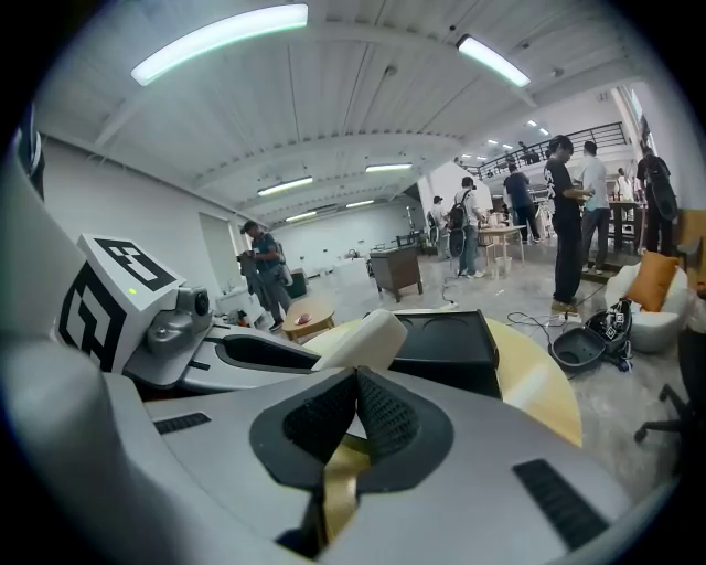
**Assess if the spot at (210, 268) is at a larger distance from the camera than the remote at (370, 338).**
Yes

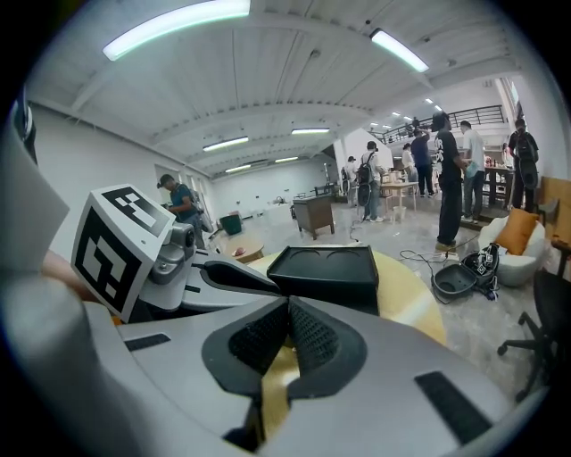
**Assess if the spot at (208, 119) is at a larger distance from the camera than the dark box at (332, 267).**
Yes

